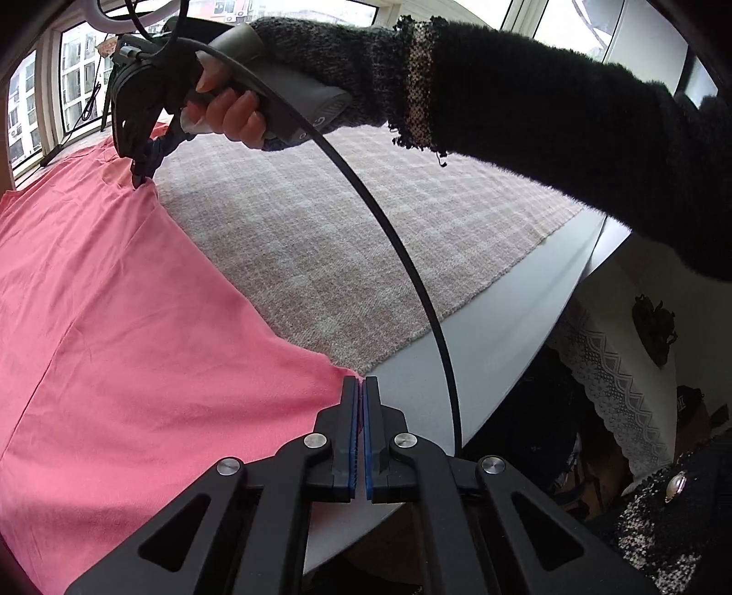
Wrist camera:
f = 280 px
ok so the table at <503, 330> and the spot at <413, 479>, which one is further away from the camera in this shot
the table at <503, 330>
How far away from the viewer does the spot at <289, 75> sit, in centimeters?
about 11.9 centimeters
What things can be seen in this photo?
There is a pink cloth, a checked cloth on a white surface, black grippers, a black cable, a person's arm and hand, some windows and a lace-edged cloth.
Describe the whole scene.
A black gripper in the foreground holds the edge of a pink cloth lying on a white surface with a checked cover. A person in a dark fuzzy sleeve reaches across, holding another device with a cable near the far part of the cloth. Windows behind look out on buildings.
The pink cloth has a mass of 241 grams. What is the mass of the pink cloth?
The pink cloth has a mass of 241 grams.
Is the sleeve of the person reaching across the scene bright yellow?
No, it is dark.
